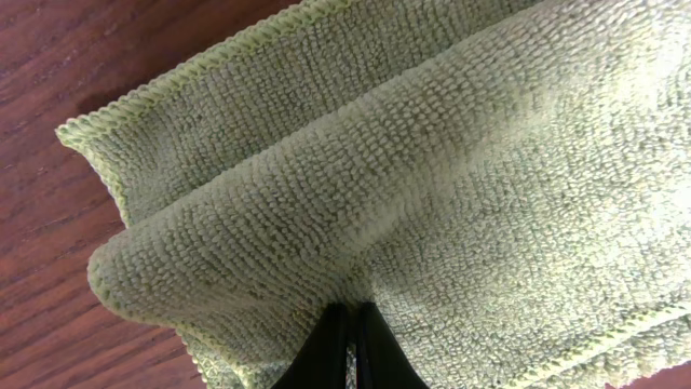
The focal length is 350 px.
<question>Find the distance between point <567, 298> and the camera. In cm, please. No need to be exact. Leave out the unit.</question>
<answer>9</answer>
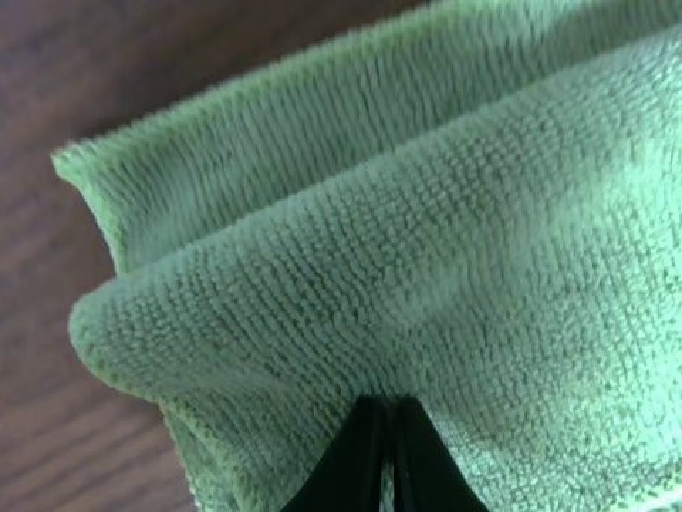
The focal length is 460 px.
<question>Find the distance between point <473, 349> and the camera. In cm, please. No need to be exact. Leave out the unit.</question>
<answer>9</answer>
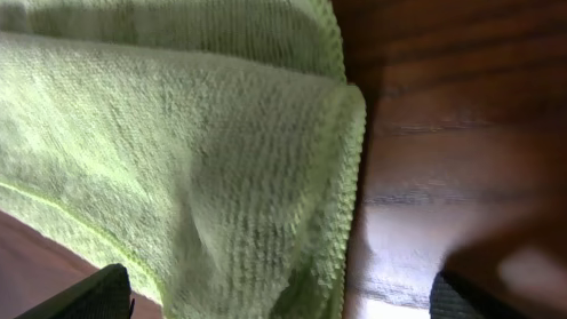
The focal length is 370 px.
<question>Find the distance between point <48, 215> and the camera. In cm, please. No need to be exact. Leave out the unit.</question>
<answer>17</answer>
